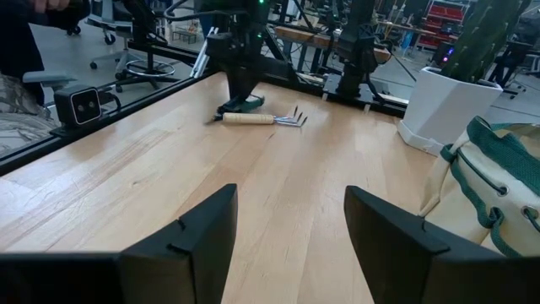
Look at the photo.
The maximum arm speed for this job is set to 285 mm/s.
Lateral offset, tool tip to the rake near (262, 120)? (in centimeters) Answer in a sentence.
It's 2.2 cm to the left.

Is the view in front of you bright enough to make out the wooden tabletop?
Yes, the scene is well lit and the tabletop is clearly visible.

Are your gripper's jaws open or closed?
They are open, with a wide gap between them.

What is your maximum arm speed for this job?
285 mm/s.

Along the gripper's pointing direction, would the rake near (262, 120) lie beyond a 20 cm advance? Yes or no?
Yes.

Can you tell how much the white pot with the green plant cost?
No, I can't tell its price from the photo.

